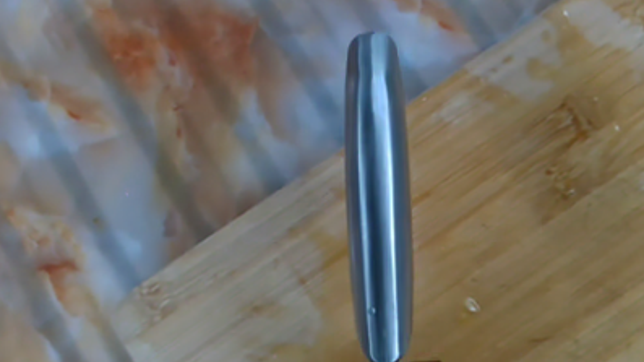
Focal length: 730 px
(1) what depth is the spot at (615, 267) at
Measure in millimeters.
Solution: 302 millimeters
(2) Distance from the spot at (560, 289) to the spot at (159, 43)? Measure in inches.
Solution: 8.7 inches
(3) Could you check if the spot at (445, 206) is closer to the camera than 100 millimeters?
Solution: no
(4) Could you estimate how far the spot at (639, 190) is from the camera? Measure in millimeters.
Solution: 304 millimeters
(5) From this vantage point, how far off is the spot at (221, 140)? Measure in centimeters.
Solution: 35.3 centimeters
